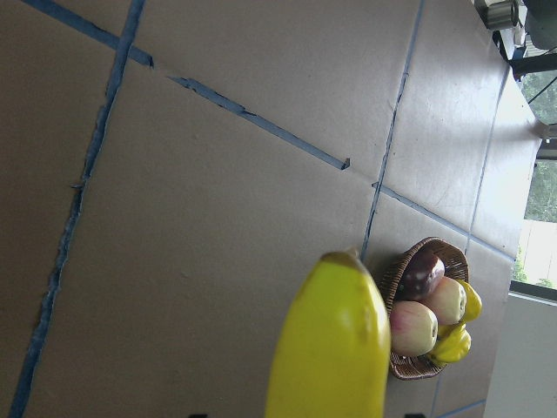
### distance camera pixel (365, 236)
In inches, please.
22.7 inches

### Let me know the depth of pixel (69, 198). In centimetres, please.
29.0 centimetres

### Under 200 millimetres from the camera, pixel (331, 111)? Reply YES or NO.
NO

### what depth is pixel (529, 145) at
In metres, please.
1.120 metres

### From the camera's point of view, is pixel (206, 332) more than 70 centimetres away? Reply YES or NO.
NO

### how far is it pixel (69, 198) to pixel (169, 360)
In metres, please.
0.170 metres

